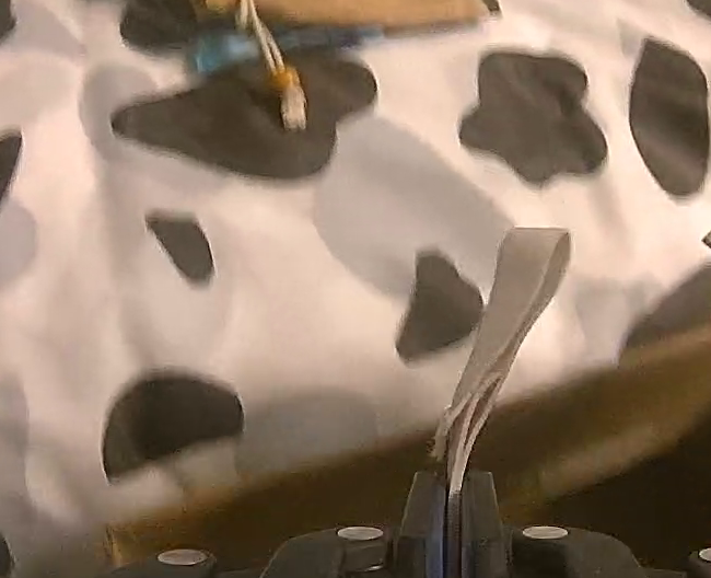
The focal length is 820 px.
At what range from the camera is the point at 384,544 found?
10.6 cm

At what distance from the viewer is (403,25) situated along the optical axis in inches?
13.80

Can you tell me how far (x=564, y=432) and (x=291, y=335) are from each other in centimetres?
9.8

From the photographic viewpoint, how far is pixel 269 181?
0.984 feet

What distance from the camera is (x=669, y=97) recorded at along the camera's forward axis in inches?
13.27

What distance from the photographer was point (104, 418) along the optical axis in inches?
10.12

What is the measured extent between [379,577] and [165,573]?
0.090 feet

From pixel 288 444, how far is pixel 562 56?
210 millimetres

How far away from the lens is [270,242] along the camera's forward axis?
28.8 centimetres

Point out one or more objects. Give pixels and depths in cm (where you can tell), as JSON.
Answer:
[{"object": "flat grey-white strap", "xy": [510, 304], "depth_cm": 16.5}, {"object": "open cardboard box", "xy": [679, 443]}]

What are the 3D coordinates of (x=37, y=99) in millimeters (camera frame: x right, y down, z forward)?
(-134, -78, 315)

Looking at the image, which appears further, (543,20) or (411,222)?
(543,20)

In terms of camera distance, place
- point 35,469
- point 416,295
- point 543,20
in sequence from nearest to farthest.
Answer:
point 35,469 < point 416,295 < point 543,20

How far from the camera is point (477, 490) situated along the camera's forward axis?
0.130m

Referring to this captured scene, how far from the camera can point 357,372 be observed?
0.281m

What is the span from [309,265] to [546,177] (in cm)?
10.2

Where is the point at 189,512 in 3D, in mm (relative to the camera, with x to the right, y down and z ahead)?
(-47, 62, 220)

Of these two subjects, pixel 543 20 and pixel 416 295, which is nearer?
pixel 416 295
